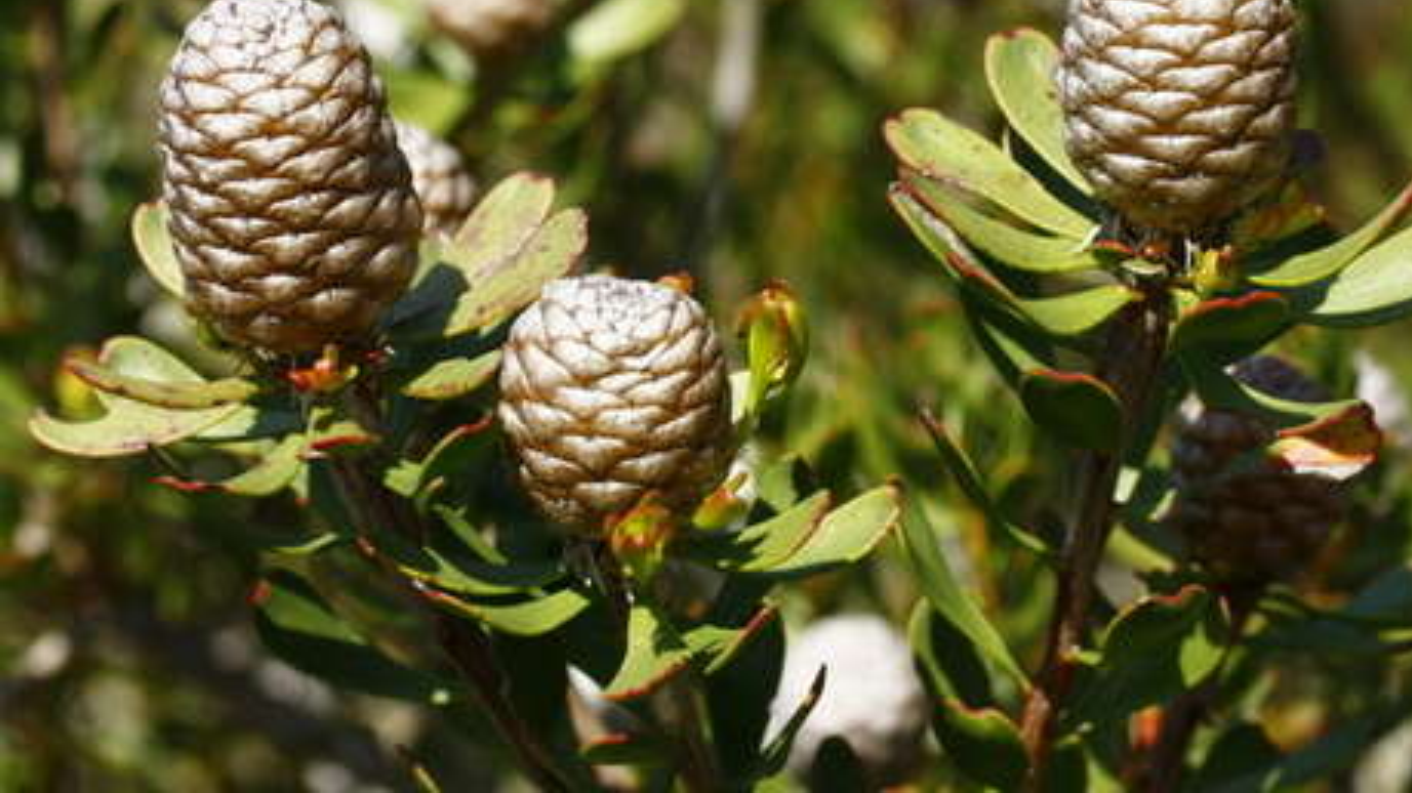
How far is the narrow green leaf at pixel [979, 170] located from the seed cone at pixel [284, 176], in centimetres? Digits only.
8.0
